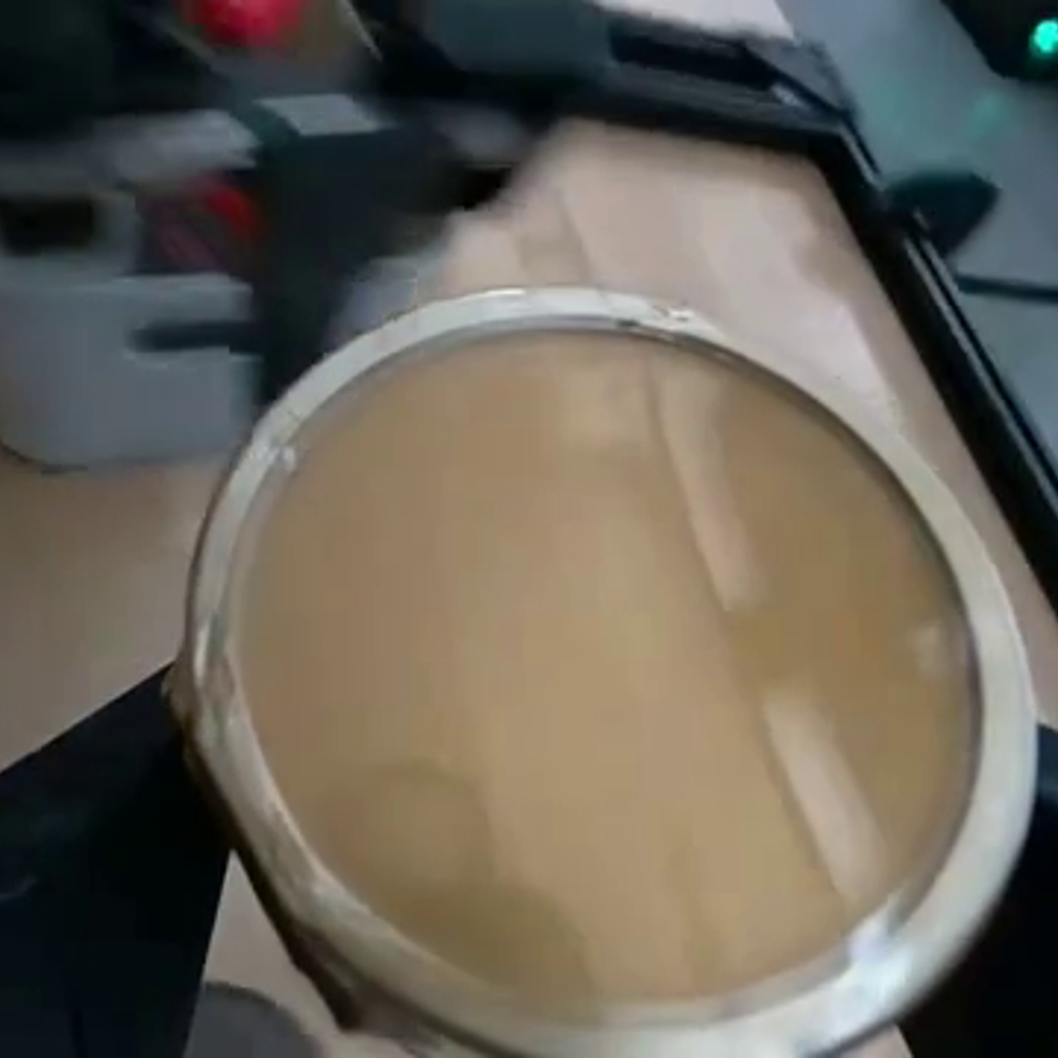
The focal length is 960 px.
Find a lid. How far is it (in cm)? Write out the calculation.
Pixel: (609, 662)
Opposite edges: (198, 671), (1021, 671)
Size in pixels = 1021 - 198 = 823 px
Physical size ≈ 5.9 cm
Depth = focal length × physical size / size in pixels = 960 × 5.9 / 823 = 6.9 cm
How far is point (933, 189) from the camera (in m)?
0.47
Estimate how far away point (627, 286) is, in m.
0.41
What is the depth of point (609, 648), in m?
0.07
